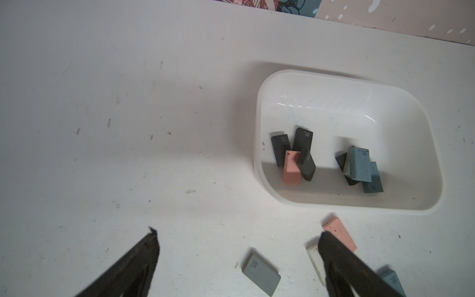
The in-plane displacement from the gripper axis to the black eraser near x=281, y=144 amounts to 3 inches right and 1 inch down.
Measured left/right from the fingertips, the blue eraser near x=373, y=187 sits 8 inches right.
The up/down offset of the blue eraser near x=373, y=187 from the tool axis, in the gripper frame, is 3 inches down.
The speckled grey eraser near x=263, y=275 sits 6 inches from the gripper's fingertips.
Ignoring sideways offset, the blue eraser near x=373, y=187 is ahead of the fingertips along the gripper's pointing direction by 5 inches.
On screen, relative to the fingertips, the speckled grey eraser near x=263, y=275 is lower.
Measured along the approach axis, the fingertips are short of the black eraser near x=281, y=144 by 6 inches.
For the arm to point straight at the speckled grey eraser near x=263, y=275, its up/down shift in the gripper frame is 6 inches down.
